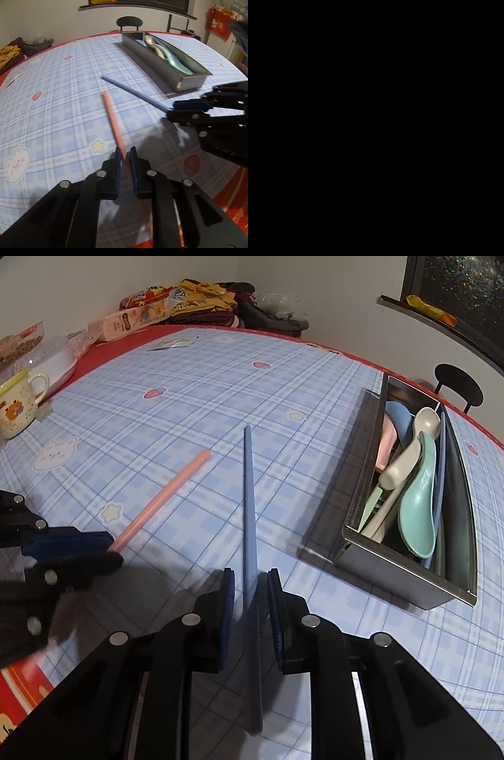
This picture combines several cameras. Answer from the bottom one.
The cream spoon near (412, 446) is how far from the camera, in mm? Around 168 millimetres.
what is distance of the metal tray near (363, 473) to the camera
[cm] That's 13.0 centimetres.
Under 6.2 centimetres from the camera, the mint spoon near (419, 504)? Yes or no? no
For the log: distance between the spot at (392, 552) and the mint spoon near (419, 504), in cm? Somewhere around 7.6 centimetres.
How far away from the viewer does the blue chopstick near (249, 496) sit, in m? Depth: 0.166 metres.
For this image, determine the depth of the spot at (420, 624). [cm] The spot at (420, 624) sits about 11.3 centimetres away.
